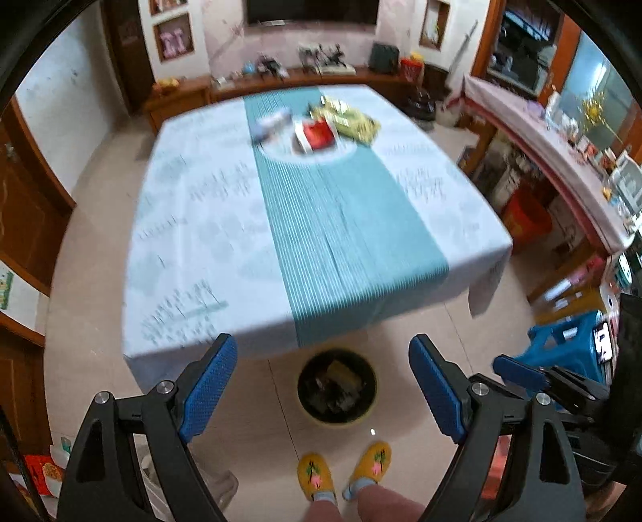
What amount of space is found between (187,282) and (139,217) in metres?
0.191

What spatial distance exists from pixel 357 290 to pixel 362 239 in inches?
3.00

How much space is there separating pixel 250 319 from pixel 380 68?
230.2 cm

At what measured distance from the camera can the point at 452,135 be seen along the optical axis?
69.51 inches

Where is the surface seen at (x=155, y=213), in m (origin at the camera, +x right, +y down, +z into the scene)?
(-0.284, -0.100, 0.349)

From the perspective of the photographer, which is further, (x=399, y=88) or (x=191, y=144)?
(x=399, y=88)

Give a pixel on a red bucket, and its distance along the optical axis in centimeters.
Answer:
[526, 217], 92.9 centimeters

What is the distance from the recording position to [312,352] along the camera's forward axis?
0.883 metres

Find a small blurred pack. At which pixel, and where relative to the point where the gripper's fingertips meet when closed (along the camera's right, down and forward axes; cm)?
(271, 125), offset (-9.7, -32.8, 29.5)

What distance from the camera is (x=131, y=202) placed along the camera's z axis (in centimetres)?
124.7

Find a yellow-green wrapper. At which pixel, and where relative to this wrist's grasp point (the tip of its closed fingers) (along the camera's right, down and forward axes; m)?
[357, 123], offset (0.080, -0.348, 0.318)

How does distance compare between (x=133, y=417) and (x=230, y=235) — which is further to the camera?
(x=230, y=235)

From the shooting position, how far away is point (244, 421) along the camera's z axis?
744 mm

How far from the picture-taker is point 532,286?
103.6 cm

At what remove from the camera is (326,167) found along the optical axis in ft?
1.334

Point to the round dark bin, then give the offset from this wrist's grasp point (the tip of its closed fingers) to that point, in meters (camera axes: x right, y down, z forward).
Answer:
[337,388], offset (0.057, 0.340, 0.607)

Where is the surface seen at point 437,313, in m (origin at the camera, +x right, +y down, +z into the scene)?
(0.499, 0.177, 0.956)

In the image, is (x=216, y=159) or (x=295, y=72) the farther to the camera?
(x=295, y=72)

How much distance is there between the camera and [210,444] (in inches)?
26.98

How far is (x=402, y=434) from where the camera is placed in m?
0.727

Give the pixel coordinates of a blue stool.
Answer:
(562, 349)

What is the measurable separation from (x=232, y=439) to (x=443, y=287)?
33.45 inches

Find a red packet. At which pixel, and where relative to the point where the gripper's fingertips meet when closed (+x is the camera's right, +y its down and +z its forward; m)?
[317,135], offset (-0.004, -0.292, 0.285)
